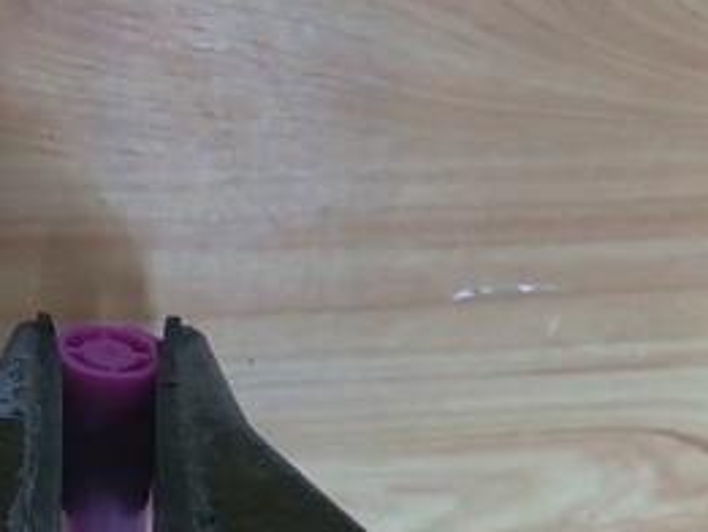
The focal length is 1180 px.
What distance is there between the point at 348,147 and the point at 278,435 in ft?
0.144

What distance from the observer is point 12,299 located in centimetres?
14.8

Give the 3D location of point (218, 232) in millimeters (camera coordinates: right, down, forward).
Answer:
(-19, -5, 156)

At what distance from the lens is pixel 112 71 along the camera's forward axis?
14.2 centimetres

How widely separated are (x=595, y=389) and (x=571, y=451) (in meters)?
0.011

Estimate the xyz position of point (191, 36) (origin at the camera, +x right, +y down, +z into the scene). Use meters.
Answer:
(-0.020, -0.029, 0.144)

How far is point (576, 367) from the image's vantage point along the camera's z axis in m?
0.189

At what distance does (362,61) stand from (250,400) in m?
0.050

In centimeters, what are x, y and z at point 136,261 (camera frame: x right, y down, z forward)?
(-2.9, -0.1, 15.3)

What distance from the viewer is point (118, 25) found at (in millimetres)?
140

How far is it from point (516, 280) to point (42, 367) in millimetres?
80

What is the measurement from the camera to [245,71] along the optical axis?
0.488 ft

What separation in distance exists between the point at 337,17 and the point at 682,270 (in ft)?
0.233

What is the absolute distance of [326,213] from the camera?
0.161 metres

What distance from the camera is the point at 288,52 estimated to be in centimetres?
15.0

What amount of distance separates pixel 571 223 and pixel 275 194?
46mm

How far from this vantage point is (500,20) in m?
0.160

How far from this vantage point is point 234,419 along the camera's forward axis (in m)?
0.111
